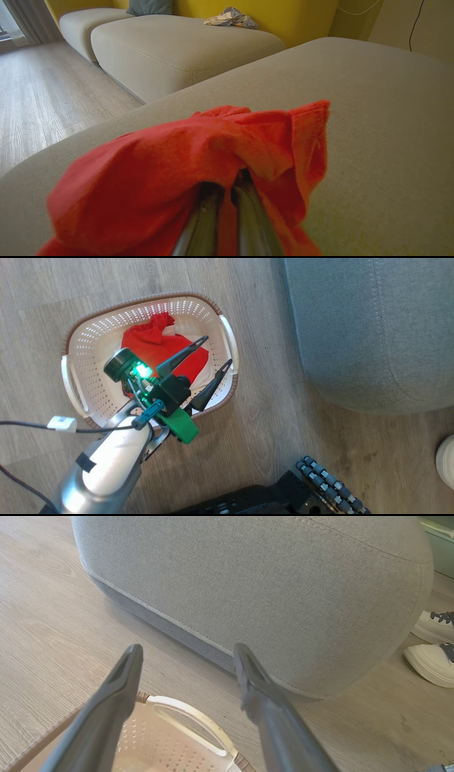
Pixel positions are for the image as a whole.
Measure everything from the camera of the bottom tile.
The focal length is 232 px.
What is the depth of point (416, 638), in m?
0.727
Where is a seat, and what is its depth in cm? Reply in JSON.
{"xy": [253, 554], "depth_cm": 27.6}
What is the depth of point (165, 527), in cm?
32.0
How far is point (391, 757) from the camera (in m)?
0.431
